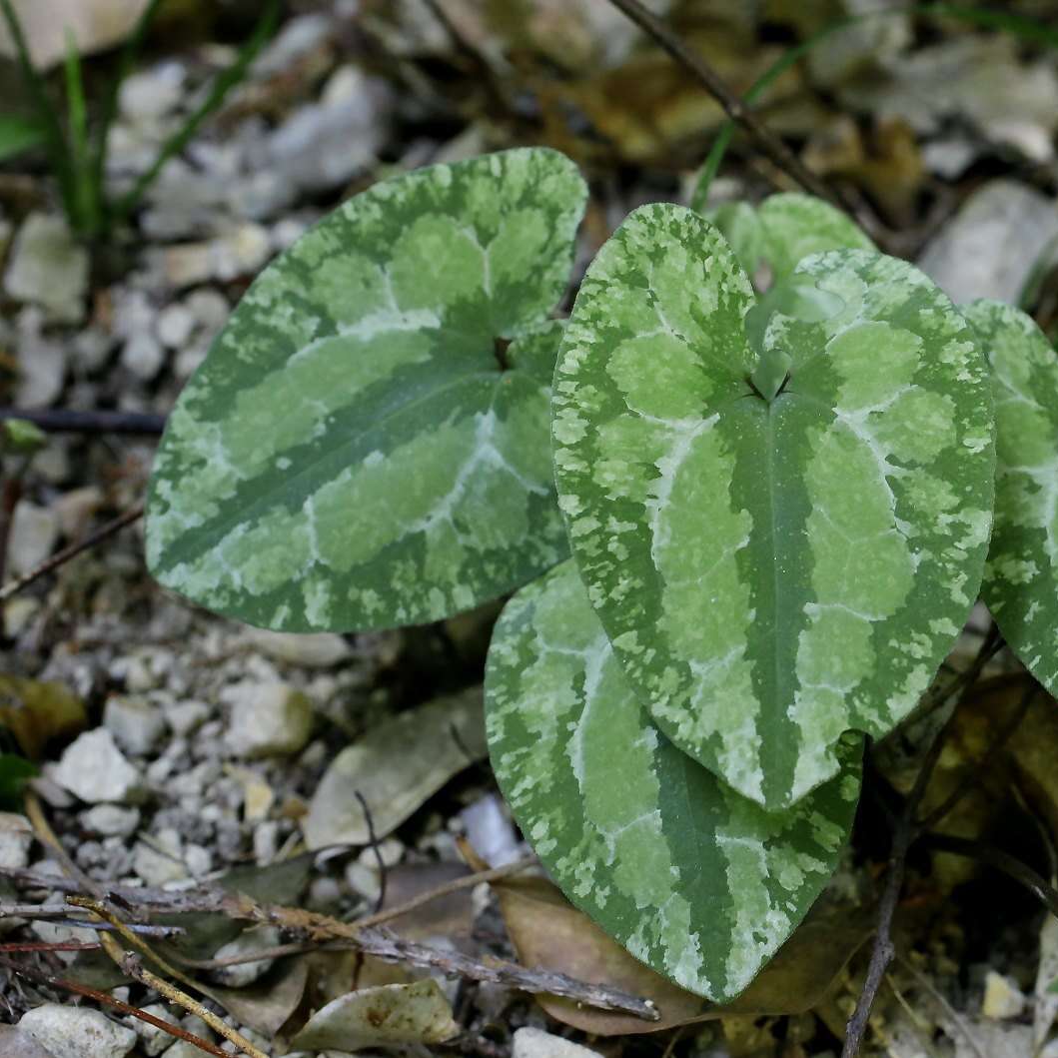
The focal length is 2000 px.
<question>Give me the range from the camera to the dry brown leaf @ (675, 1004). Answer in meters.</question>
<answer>about 0.268 meters</answer>
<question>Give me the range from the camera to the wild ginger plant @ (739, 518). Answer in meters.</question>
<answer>about 0.251 meters</answer>
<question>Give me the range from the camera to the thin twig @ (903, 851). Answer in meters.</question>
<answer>about 0.276 meters</answer>
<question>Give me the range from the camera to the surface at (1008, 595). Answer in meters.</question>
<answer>about 0.262 meters</answer>
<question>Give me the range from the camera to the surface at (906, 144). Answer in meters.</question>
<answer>about 0.380 meters</answer>
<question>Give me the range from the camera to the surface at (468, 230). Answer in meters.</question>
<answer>about 0.286 meters</answer>
